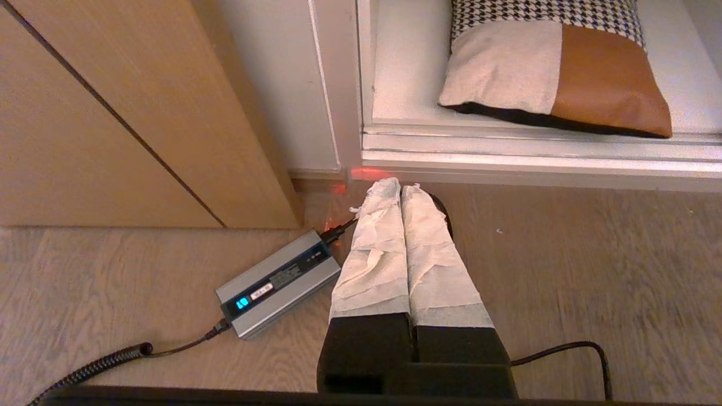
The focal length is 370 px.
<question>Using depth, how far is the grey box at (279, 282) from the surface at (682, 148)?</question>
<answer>83.6 cm</answer>
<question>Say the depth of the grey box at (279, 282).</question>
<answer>65.9 cm</answer>
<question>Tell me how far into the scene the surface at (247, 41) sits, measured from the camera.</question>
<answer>45.8 cm</answer>
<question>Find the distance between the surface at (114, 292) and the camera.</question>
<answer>71.4 cm</answer>
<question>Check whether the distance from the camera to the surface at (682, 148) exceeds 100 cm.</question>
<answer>No</answer>
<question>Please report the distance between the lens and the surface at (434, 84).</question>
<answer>81.7 cm</answer>
